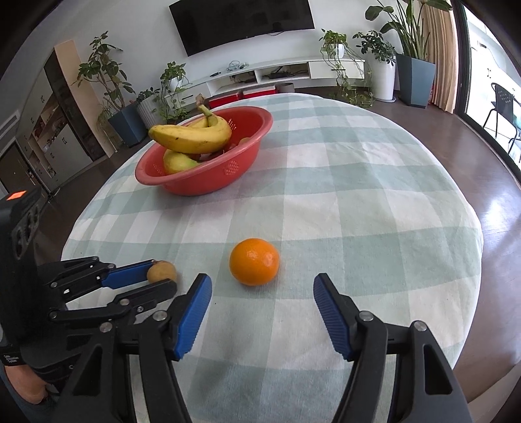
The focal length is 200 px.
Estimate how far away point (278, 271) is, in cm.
15.8
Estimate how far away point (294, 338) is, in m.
0.122
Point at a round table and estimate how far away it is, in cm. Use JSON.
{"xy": [374, 182], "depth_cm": 19.0}
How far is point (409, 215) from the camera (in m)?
0.154
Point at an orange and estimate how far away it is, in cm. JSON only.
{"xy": [255, 261], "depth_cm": 13.7}
